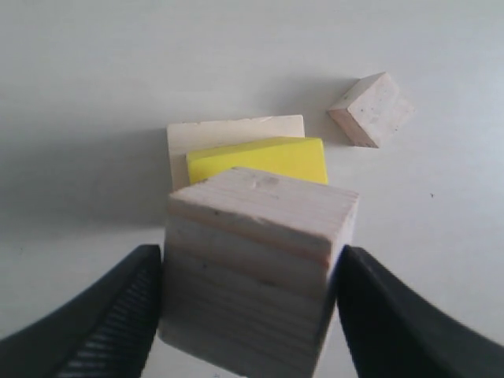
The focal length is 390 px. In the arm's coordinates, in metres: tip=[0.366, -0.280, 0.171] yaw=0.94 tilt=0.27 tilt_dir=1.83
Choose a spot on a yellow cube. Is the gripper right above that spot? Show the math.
Yellow cube: at (296, 157)
Where the gripper would land: (255, 274)
Error right in the image ≈ 0.028 m
Error up in the image ≈ 0.030 m
Image right, in the arm's axes = (cos(yaw), sin(yaw)) = (cos(0.94), sin(0.94)) = (0.590, 0.808)
Image up, in the arm's axes = (-sin(yaw), cos(yaw)) = (-0.808, 0.590)
Move = error right · image right + error up · image up = 0.028 · (0.590, 0.808) + 0.030 · (-0.808, 0.590) = (-0.008, 0.040) m
Target = tip + move = (0.366, -0.280) + (-0.008, 0.040) = (0.358, -0.240) m
Distance to move = √((-0.008)² + 0.040²) = 0.041 m
Lined up (within 0.02 m)? 0.041 ≥ 0.02, so no
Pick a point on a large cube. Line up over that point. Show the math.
Large cube: at (256, 238)
Where the gripper would land: (255, 274)
Error right in the image ≈ -0.003 m
Error up in the image ≈ 0.018 m
Image right, in the arm's axes = (cos(yaw), sin(yaw)) = (cos(0.94), sin(0.94)) = (0.590, 0.808)
Image up, in the arm's axes = (-sin(yaw), cos(yaw)) = (-0.808, 0.590)
Move = error right · image right + error up · image up = -0.003 · (0.590, 0.808) + 0.018 · (-0.808, 0.590) = (-0.016, 0.008) m
Target = tip + move = (0.366, -0.280) + (-0.016, 0.008) = (0.350, -0.272) m
Distance to move = √((-0.016)² + 0.008²) = 0.018 m
Lined up to begin with (within 0.02 m)? 0.018 < 0.02, so yes
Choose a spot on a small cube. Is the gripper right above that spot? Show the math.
Small cube: at (373, 109)
Where the gripper would land: (255, 274)
Error right in the image ≈ 0.114 m
Error up in the image ≈ 0.052 m
Image right, in the arm's axes = (cos(yaw), sin(yaw)) = (cos(0.94), sin(0.94)) = (0.590, 0.808)
Image up, in the arm's axes = (-sin(yaw), cos(yaw)) = (-0.808, 0.590)
Move = error right · image right + error up · image up = 0.114 · (0.590, 0.808) + 0.052 · (-0.808, 0.590) = (0.025, 0.123) m
Target = tip + move = (0.366, -0.280) + (0.025, 0.123) = (0.391, -0.157) m
Distance to move = √(0.025² + 0.123²) = 0.126 m
Lined up (within 0.02 m)? 0.126 ≥ 0.02, so no
